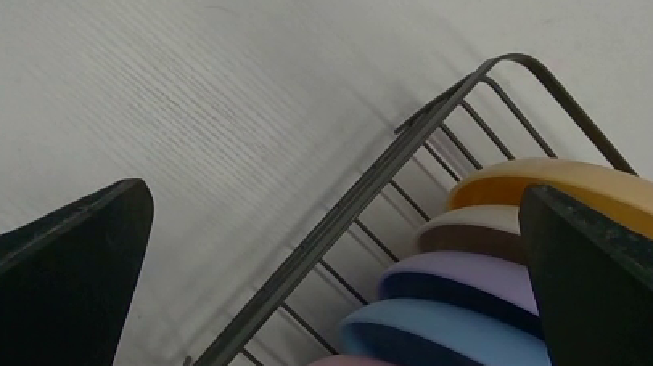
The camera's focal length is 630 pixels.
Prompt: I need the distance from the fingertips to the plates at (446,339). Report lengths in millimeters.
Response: 107 mm.

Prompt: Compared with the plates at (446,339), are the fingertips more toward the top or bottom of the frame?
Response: Top.

